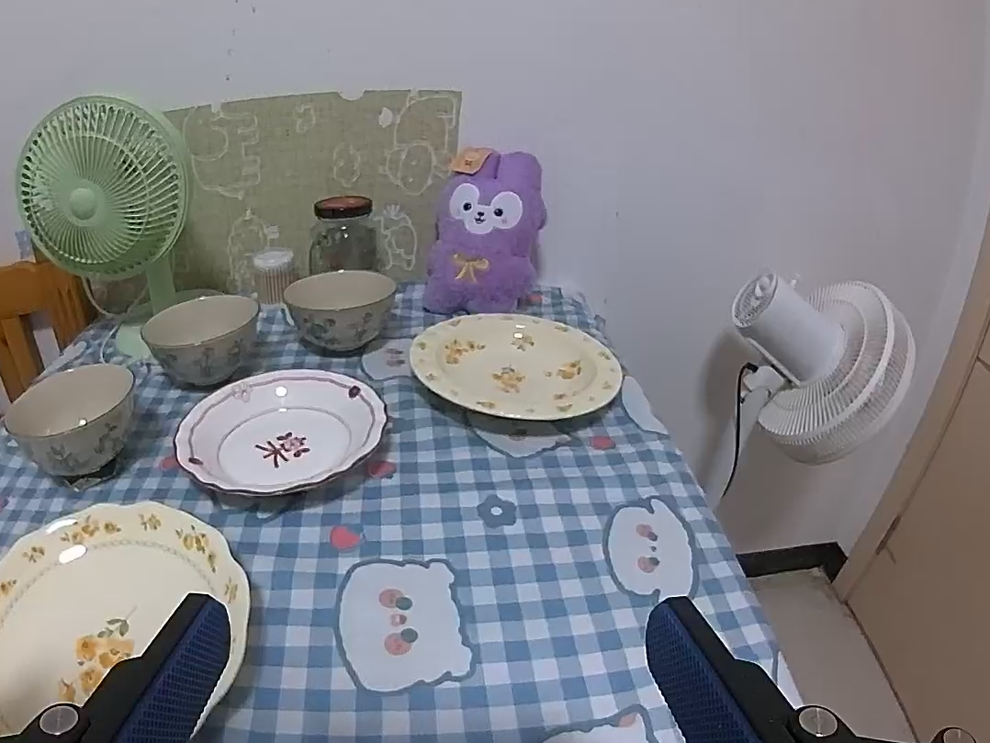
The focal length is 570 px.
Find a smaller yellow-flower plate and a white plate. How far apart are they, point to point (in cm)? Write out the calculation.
Smaller yellow-flower plate: at (504, 365), depth ~ 57.9 cm
White plate: at (275, 432), depth ~ 48.1 cm
Offset in the image plane ~ 22.3 cm
Depth offset = 57.9 - 48.1 = 9.8 cm
Total distance = sqrt(offset in the image plane**2 + depth offset**2) = sqrt(22.3**2 + 9.8**2) = 24.4 cm
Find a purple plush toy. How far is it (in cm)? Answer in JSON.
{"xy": [489, 216], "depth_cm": 63.1}
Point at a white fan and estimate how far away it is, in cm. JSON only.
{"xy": [836, 349], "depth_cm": 62.8}
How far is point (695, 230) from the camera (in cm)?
73.7
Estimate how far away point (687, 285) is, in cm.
79.2
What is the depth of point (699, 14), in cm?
53.8
